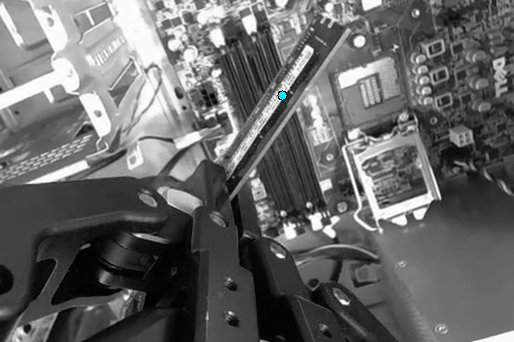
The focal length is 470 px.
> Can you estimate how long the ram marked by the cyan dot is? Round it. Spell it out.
five centimetres
